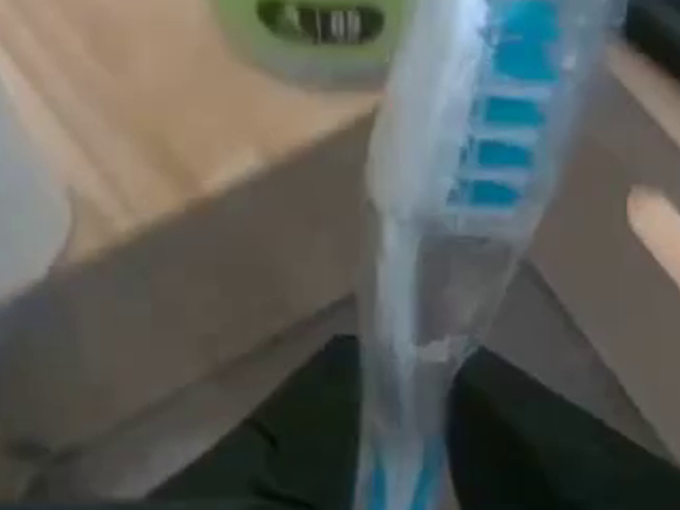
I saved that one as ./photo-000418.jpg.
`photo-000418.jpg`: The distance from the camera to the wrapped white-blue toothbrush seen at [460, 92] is 3.4 inches.
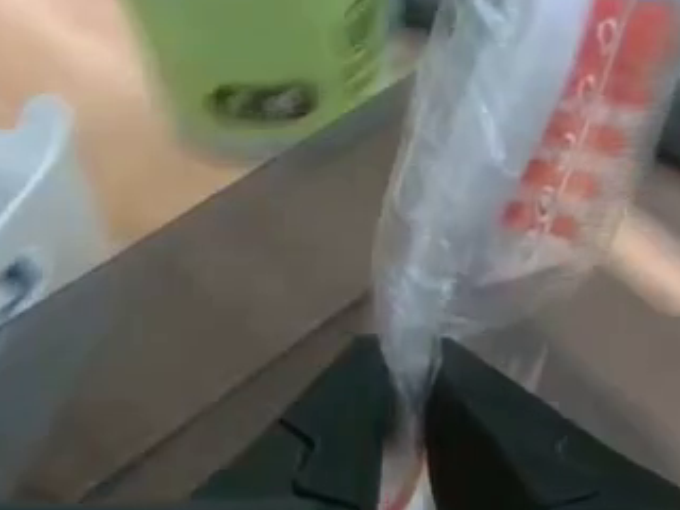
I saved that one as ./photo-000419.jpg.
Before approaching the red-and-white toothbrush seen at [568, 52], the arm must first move 0.6 inches to the right and 1.9 inches up.
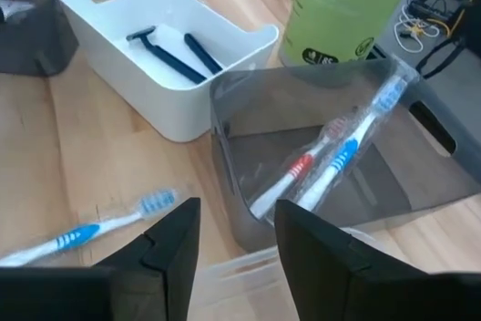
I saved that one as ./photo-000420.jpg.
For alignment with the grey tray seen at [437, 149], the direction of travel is right.
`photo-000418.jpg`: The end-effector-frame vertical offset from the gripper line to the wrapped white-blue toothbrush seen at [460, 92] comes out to 1.7 inches up.
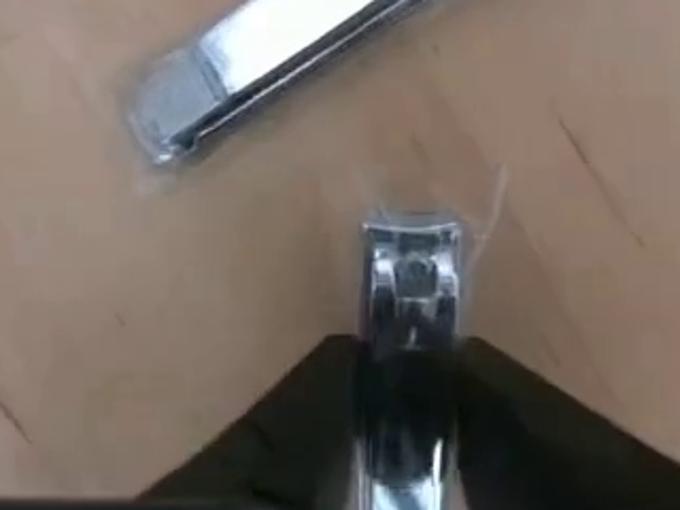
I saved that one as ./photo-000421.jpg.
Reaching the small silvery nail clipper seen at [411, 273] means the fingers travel 0.1 inches to the left, 0.7 inches up and 0.2 inches back.
